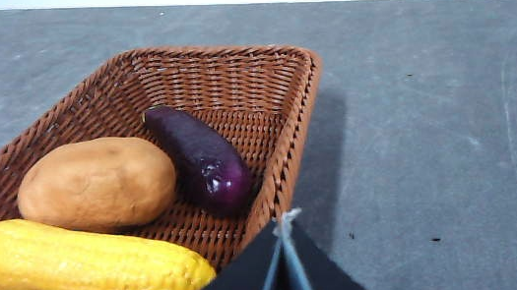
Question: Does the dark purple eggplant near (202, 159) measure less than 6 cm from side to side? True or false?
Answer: True

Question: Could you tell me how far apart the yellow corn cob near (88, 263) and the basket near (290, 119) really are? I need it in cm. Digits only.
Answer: 15.0

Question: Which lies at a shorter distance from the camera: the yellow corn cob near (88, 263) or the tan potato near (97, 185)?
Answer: yellow corn cob

